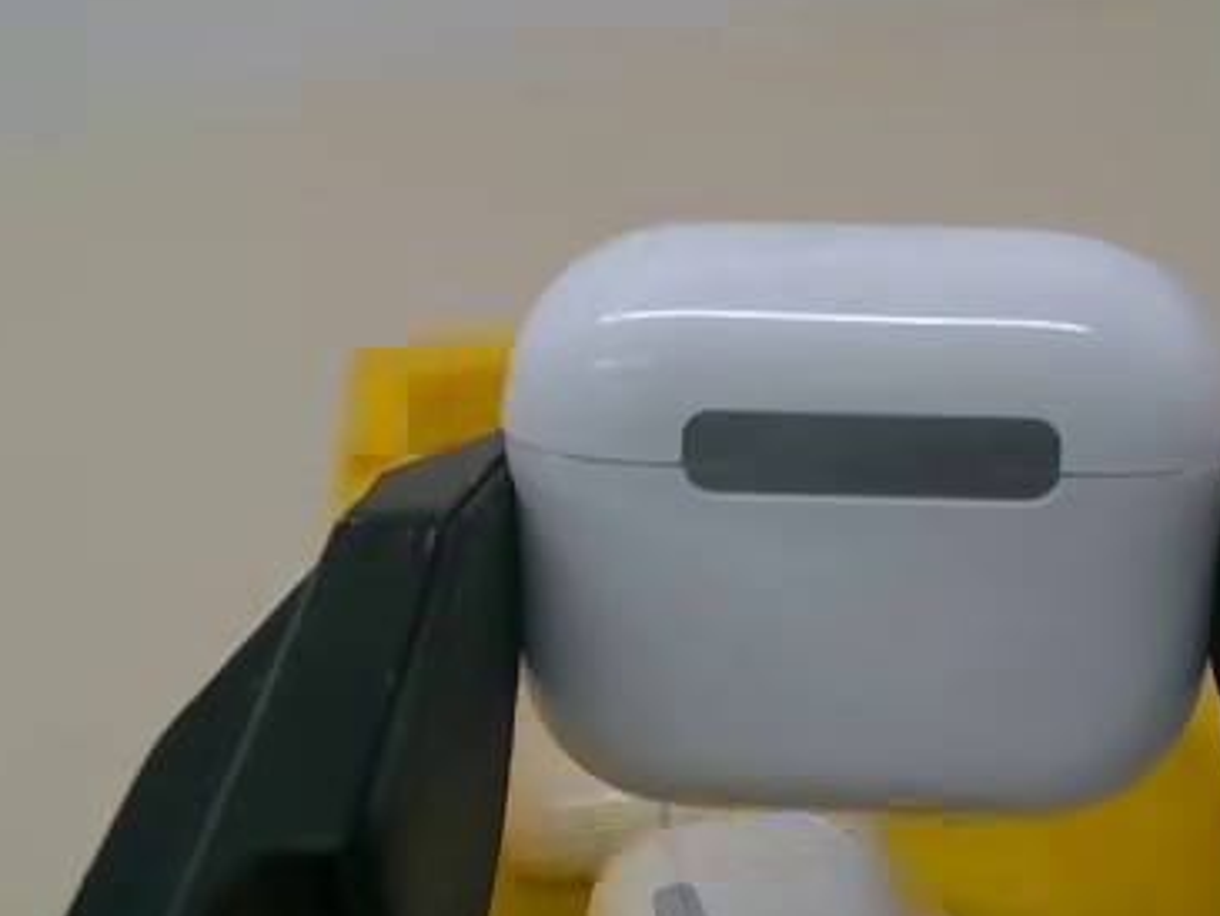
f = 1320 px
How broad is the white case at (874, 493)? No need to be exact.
5 cm
